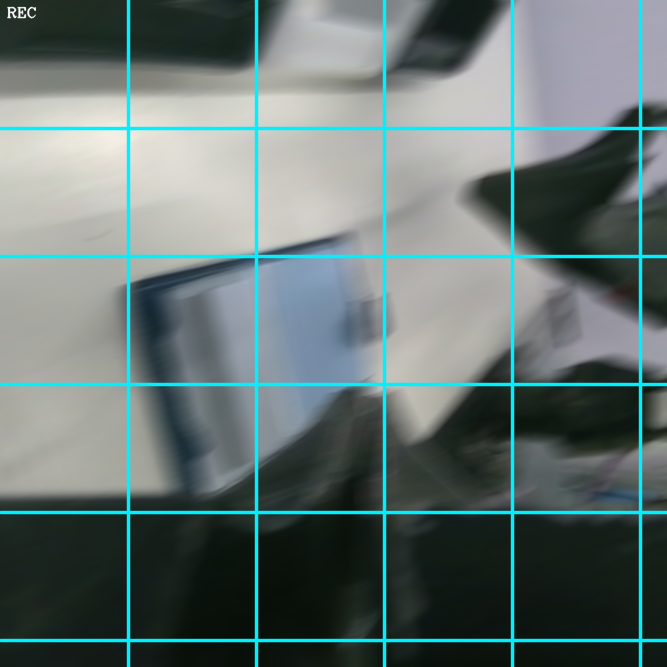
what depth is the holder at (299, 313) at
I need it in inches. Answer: 11.9 in.
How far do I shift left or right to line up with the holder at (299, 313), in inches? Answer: 1.8 in left.
